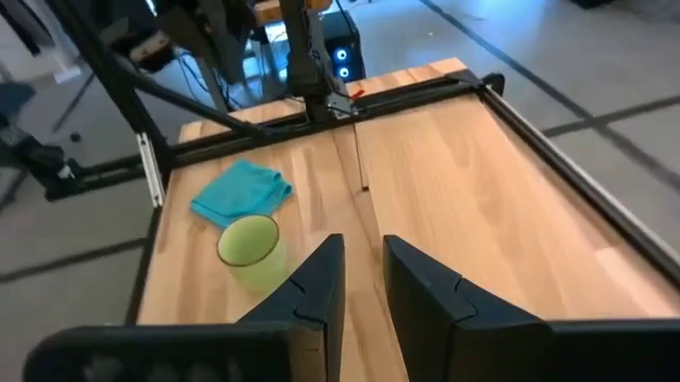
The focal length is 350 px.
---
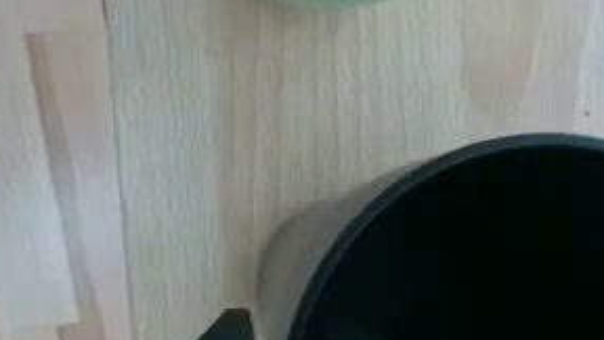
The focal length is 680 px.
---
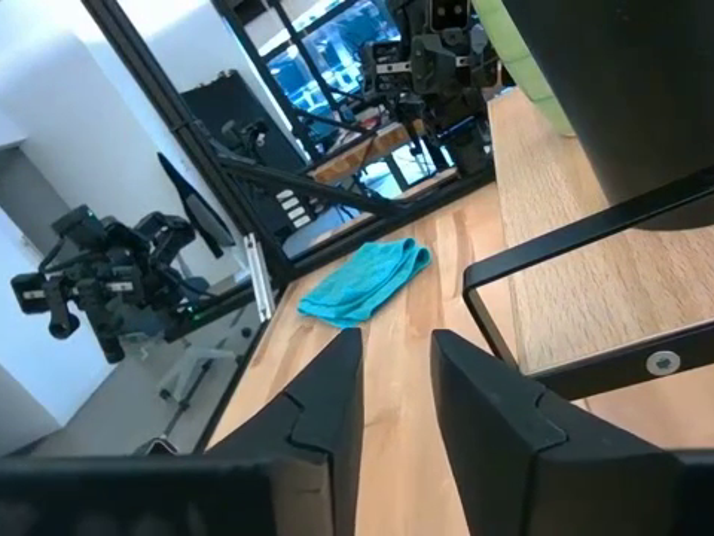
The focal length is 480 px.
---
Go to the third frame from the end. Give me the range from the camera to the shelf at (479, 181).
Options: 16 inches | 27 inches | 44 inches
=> 16 inches
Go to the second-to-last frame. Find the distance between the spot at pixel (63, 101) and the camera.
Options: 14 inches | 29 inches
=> 14 inches
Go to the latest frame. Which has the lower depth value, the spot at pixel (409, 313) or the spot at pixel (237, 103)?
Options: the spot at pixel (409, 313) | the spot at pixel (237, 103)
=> the spot at pixel (409, 313)
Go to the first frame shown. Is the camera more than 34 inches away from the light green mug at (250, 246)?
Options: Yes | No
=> No
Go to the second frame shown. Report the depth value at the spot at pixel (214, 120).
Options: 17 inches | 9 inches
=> 9 inches
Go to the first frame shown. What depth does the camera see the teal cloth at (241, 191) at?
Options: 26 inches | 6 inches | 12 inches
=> 26 inches
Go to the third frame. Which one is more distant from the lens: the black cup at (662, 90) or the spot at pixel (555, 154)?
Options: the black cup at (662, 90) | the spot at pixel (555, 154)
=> the spot at pixel (555, 154)
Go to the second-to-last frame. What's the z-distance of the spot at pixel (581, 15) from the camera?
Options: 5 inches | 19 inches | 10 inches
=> 10 inches
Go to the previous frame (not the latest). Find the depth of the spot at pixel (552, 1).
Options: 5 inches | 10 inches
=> 10 inches
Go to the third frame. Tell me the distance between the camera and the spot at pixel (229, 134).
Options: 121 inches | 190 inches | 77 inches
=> 77 inches
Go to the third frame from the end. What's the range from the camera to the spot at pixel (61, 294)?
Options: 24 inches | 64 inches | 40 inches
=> 64 inches
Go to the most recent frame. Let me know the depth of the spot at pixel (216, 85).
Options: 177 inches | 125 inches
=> 177 inches
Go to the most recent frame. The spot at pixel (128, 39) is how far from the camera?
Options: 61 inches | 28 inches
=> 28 inches
